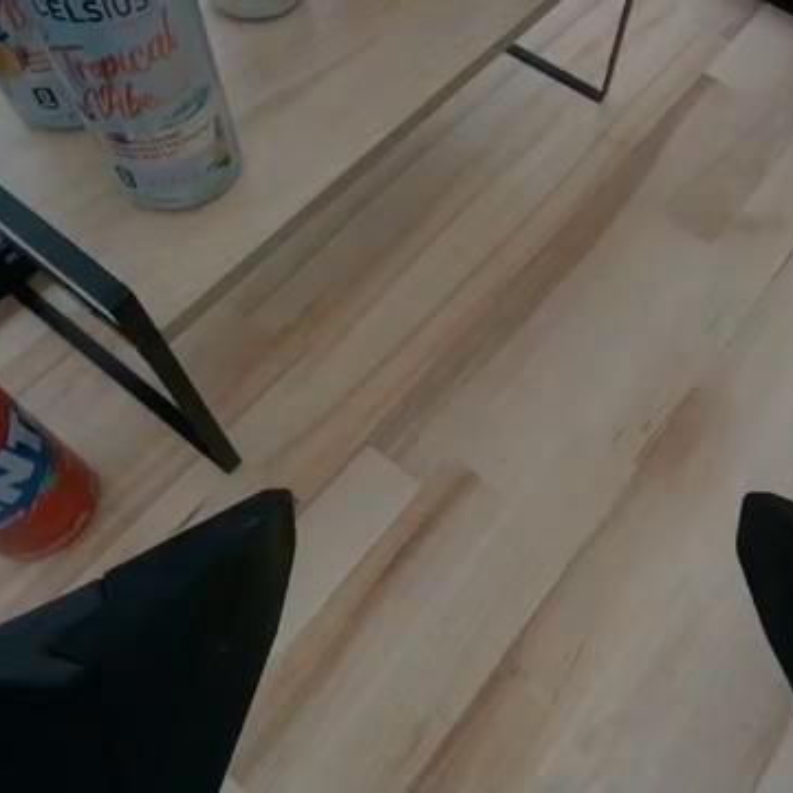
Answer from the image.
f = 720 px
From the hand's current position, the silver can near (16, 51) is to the left.
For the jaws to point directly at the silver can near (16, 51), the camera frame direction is up.
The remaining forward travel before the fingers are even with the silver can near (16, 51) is 0.225 m.
